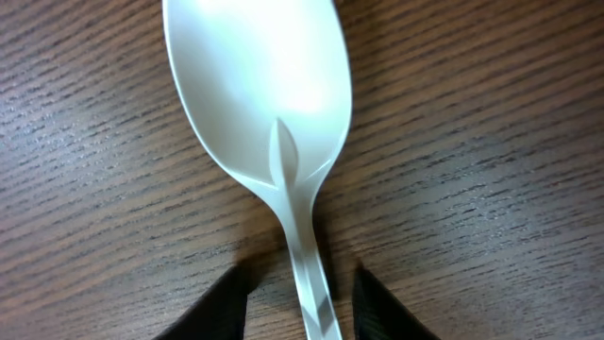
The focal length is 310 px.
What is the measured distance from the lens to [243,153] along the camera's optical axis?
8.0cm

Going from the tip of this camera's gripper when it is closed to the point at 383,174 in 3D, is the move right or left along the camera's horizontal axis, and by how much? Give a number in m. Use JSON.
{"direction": "right", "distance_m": 0.023}

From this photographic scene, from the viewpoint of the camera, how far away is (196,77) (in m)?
0.074

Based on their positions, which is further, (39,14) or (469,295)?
(469,295)

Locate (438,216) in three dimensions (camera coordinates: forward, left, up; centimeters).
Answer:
(8.9, -4.1, -1.4)

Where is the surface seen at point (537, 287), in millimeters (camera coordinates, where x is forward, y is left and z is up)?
(97, -76, -38)

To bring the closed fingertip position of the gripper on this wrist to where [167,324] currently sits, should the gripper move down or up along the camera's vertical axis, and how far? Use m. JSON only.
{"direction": "down", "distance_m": 0.018}

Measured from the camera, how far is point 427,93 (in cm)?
7.7

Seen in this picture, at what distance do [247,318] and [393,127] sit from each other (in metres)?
0.077

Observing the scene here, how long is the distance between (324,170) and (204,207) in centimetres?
3.6

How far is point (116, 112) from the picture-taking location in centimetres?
8.0

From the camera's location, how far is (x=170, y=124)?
8.1 cm

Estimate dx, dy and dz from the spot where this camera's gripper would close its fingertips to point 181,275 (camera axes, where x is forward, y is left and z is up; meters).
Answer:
(0.001, 0.037, 0.001)

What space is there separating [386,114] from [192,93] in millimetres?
49

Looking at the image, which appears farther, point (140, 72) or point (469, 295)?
point (469, 295)

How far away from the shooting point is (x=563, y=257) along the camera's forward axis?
0.093m

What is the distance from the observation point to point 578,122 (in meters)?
0.080

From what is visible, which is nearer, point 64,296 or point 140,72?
point 140,72

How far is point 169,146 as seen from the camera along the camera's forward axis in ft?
0.271

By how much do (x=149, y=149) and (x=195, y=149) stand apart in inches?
0.51

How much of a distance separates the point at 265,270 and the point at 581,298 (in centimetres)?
10.2

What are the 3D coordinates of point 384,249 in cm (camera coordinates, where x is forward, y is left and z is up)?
(9.2, -2.6, -2.4)

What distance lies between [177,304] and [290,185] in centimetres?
5.8

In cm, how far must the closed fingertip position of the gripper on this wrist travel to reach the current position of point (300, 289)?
0.2

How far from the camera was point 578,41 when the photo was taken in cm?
7.3
